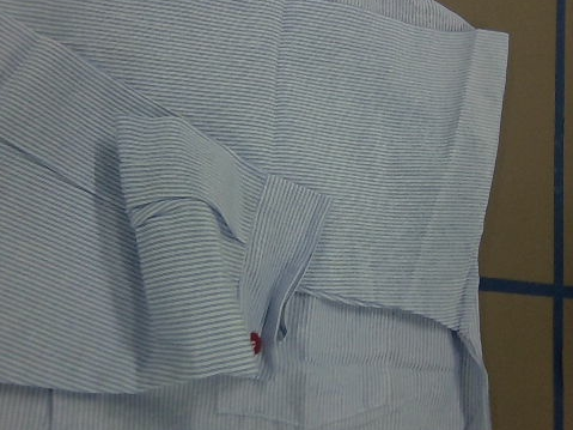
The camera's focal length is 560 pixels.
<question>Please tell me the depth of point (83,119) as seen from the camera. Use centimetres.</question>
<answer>30.0 cm.</answer>
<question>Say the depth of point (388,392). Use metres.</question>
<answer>0.358 m.</answer>
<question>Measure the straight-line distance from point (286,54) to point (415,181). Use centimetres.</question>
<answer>12.0 cm.</answer>
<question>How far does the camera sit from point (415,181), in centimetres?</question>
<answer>37.5 cm.</answer>
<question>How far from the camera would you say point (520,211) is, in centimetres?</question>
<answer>41.8 cm.</answer>
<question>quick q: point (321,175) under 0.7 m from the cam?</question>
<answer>Yes.</answer>
